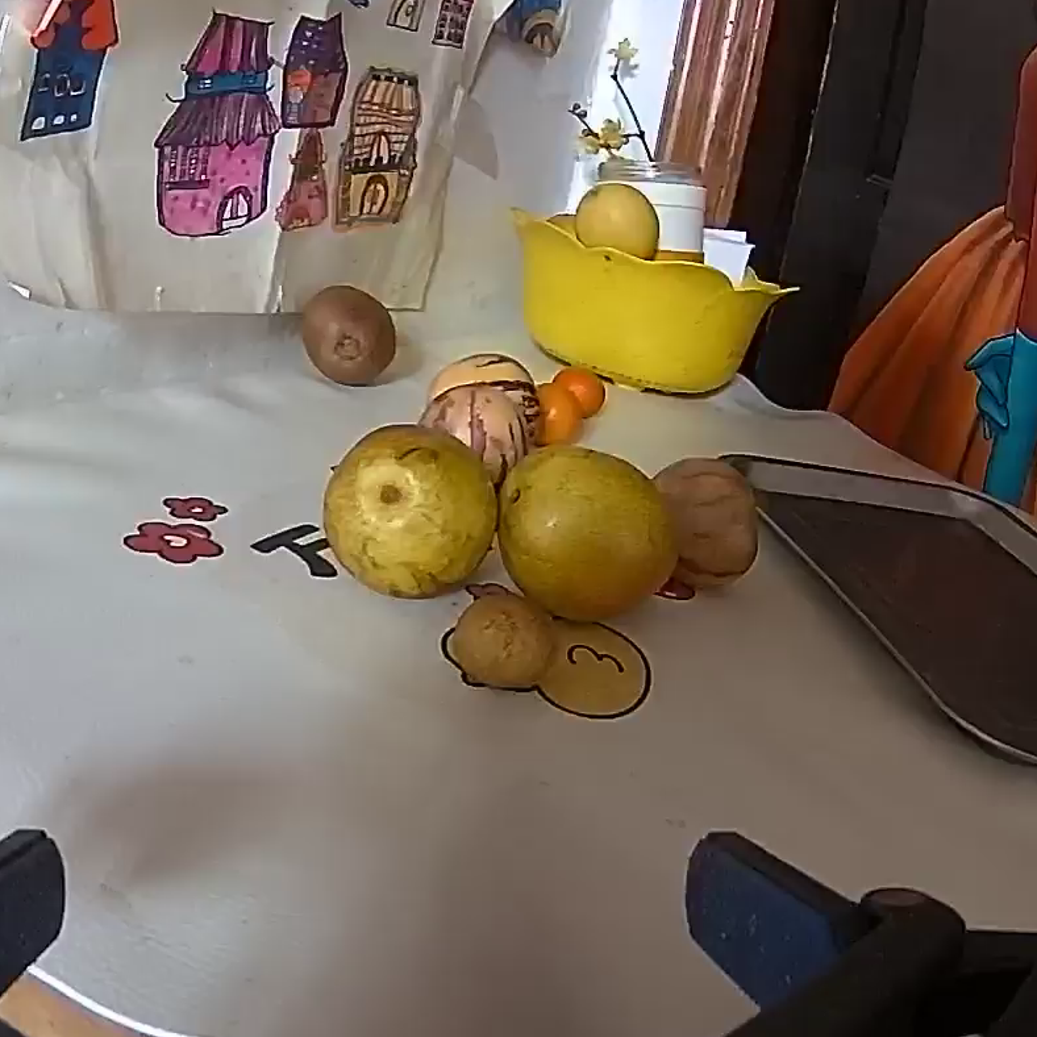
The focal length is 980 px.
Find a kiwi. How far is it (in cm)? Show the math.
Location: (348, 334)
Edge pixels: (311, 299), (383, 371)
Size in the image = √((383 − 311)² + (371 − 299)²) = 102 px
Physical size ≈ 5.6 cm
Depth = focal length × physical size ÷ size in the image = 980 × 5.6 ÷ 102 = 53.8 cm
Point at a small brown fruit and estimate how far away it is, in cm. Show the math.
Location: (500, 644)
Edge pixels: (458, 620), (549, 665)
Size in the image = √((549 − 458)² + (665 − 620)²) = 102 px
Physical size ≈ 2.7 cm
Depth = focal length × physical size ÷ size in the image = 980 × 2.7 ÷ 102 = 25.9 cm
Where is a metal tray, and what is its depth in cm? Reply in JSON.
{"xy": [969, 596], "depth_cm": 41.3}
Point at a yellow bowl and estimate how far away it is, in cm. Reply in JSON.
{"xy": [640, 323], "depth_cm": 61.7}
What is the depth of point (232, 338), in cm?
49.3
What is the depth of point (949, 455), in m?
0.991
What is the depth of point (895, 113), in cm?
82.2
